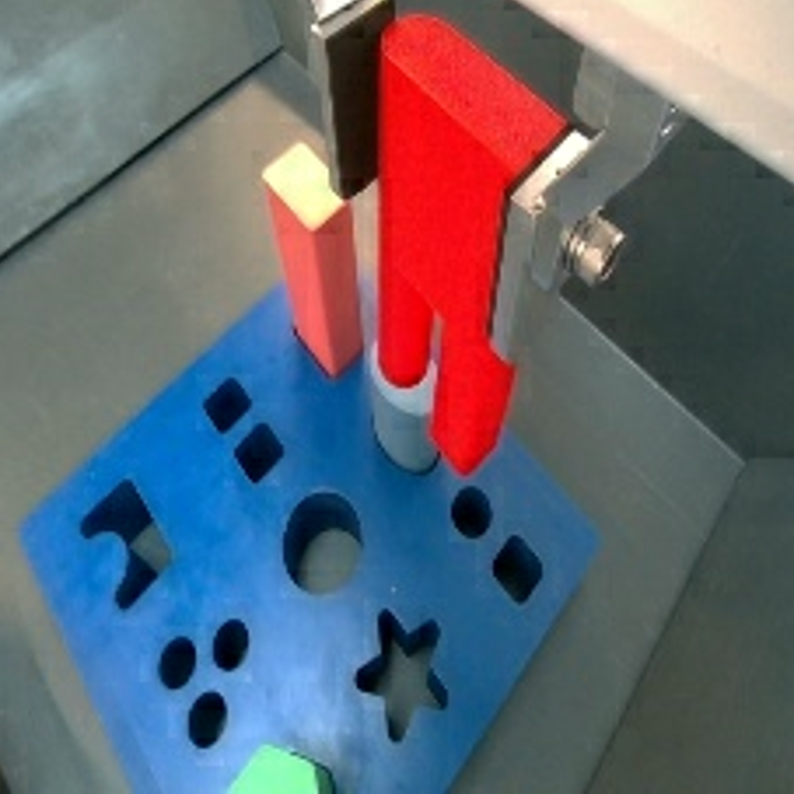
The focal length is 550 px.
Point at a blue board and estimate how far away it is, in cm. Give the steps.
Pixel: (180, 585)
Opposite edges: (89, 463), (489, 719)
Apparent size = sqrt((489 - 89)^2 + (719 - 463)^2) = 475 px
Real size: about 24.3 cm
Depth = focal length * real size / apparent size = 550 * 24.3 / 475 = 28.1 cm
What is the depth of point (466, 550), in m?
0.29
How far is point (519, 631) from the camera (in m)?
0.28
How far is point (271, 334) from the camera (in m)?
0.35
